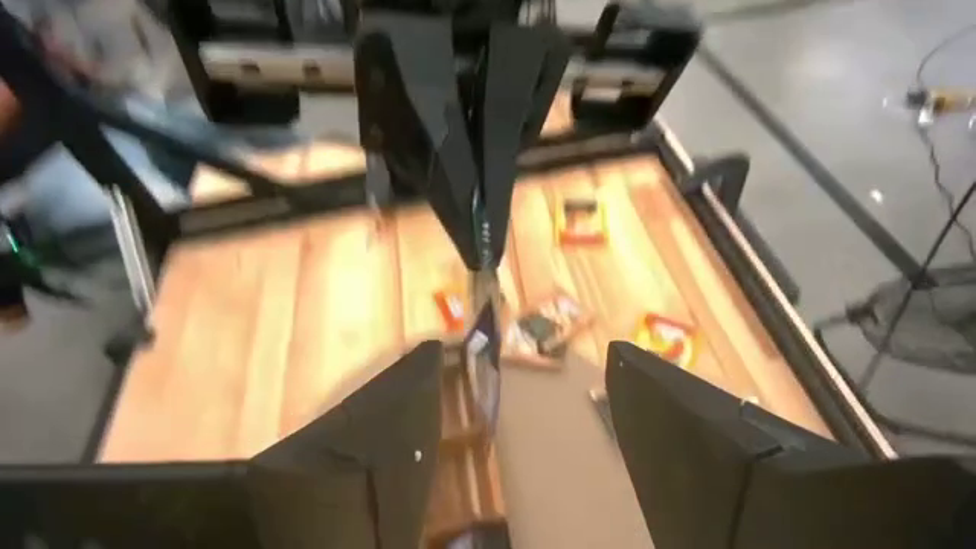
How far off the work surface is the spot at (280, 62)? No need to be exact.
approx. 0.39 meters

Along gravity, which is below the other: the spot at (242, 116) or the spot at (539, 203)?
the spot at (539, 203)

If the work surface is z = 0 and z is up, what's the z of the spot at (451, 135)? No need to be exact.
approx. 0.38 meters

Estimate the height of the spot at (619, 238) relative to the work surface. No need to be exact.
approx. 0.00 meters

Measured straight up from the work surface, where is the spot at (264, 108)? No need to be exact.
approx. 0.37 meters

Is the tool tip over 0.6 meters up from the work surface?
no

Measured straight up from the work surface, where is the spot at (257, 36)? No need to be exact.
approx. 0.40 meters

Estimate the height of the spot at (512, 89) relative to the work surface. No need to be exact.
approx. 0.38 meters

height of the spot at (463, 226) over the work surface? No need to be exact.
approx. 0.37 meters

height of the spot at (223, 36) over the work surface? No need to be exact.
approx. 0.40 meters

